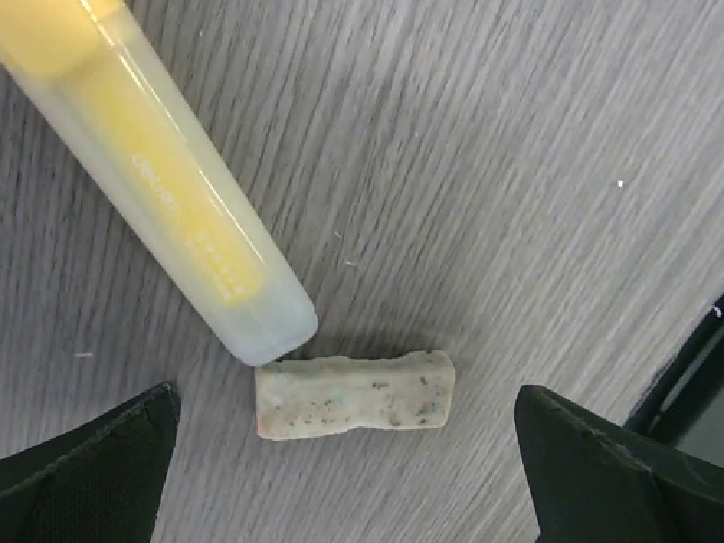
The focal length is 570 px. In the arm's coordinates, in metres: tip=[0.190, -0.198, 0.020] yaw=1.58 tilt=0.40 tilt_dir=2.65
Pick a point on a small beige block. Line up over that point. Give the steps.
Small beige block: at (356, 395)
Going straight down, the gripper lands at: (351, 392)
Error right in the image ≈ 0.001 m
Error up in the image ≈ -0.001 m
Image right, in the arm's axes = (cos(yaw), sin(yaw)) = (cos(1.58), sin(1.58)) = (-0.009, 1.000)
Image up, in the arm's axes = (-sin(yaw), cos(yaw)) = (-1.000, -0.009)
Move = error right × image right + error up × image up = 0.001 × (-0.009, 1.000) + (-0.001) × (-1.000, -0.009) = (0.001, 0.001) m
Target = tip + move = (0.190, -0.198) + (0.001, 0.001) = (0.191, -0.197) m
Distance to move = √(0.001² + 0.001²) = 0.001 m
Already lined up (within 0.02 m)? 0.001 < 0.02, so yes
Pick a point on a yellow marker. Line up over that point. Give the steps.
Yellow marker: at (148, 147)
Going straight down, the gripper lands at: (351, 392)
Error right in the image ≈ -0.038 m
Error up in the image ≈ 0.066 m
Image right, in the arm's axes = (cos(yaw), sin(yaw)) = (cos(1.58), sin(1.58)) = (-0.009, 1.000)
Image up, in the arm's axes = (-sin(yaw), cos(yaw)) = (-1.000, -0.009)
Move = error right × image right + error up × image up = -0.038 × (-0.009, 1.000) + 0.066 × (-1.000, -0.009) = (-0.066, -0.039) m
Target = tip + move = (0.190, -0.198) + (-0.066, -0.039) = (0.124, -0.237) m
Distance to move = √((-0.066)² + (-0.039)²) = 0.077 m
Already lined up (within 0.02 m)? 0.077 ≥ 0.02, so no
